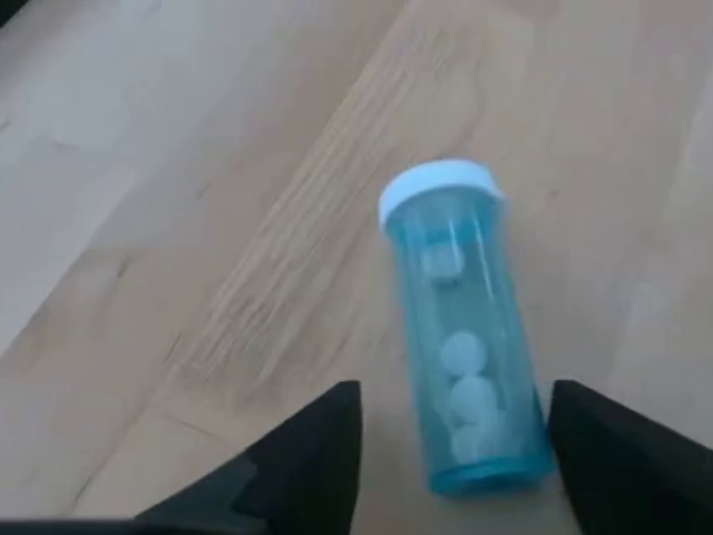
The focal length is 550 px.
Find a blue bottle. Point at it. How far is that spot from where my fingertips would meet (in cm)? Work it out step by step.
Where the fingertips would meet: at (462, 408), depth ≈ 11.0 cm
Blue bottle: at (443, 201), depth ≈ 10.3 cm
Ahead = object depth - fingertip depth = 10.3 - 11.0 = -0.7 cm
Right of the fingertips ≈ -0.4 cm
Down from the fingertips ≈ -4.0 cm
Straight-line distance = sqrt(ahead^2 + right^2 + down^2) = sqrt((-0.7)^2 + (-0.4)^2 + (-4.0)^2) = 4.1 cm
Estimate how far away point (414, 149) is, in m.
0.139
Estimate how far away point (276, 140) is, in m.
0.149
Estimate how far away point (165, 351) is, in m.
0.125
